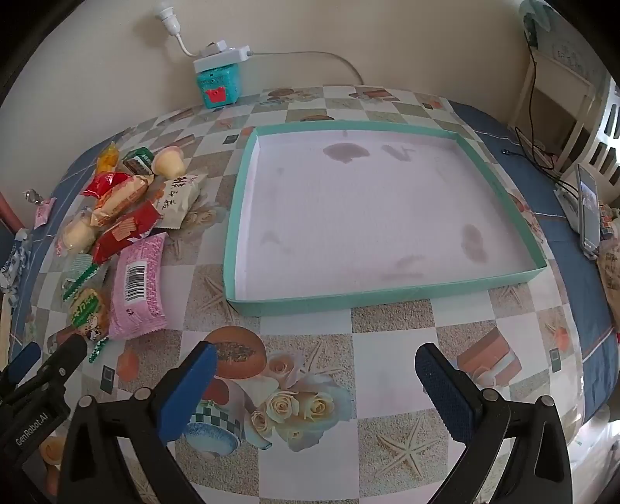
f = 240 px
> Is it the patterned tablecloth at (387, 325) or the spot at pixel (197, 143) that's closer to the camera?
Comparing the patterned tablecloth at (387, 325) with the spot at pixel (197, 143), the nearer to the camera is the patterned tablecloth at (387, 325).
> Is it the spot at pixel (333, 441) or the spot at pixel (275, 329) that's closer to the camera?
Comparing the spot at pixel (333, 441) with the spot at pixel (275, 329), the nearer to the camera is the spot at pixel (333, 441).
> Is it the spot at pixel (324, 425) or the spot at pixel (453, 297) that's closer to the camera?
Comparing the spot at pixel (324, 425) with the spot at pixel (453, 297), the nearer to the camera is the spot at pixel (324, 425).
